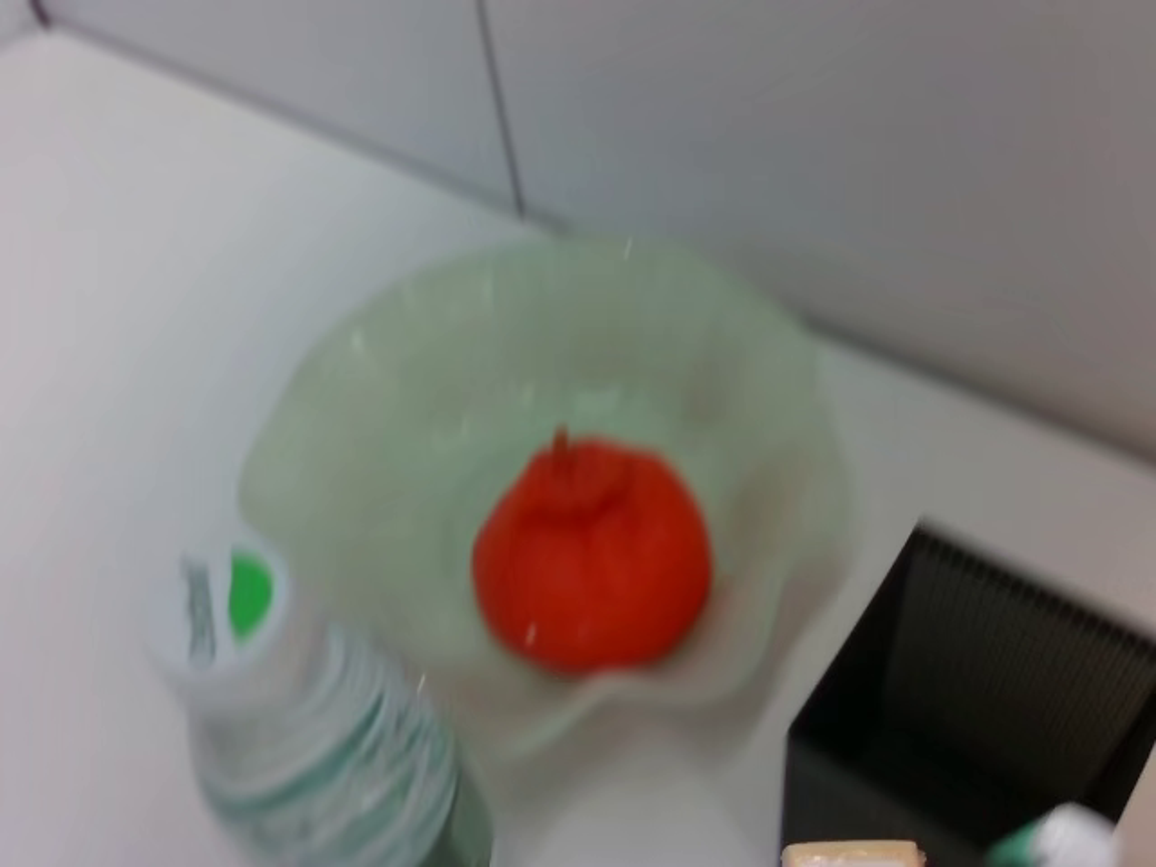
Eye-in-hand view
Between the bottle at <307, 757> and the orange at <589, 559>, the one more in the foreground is the bottle.
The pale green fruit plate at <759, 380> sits 0.419 metres from the camera.
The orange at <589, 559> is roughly 0.081 metres across.
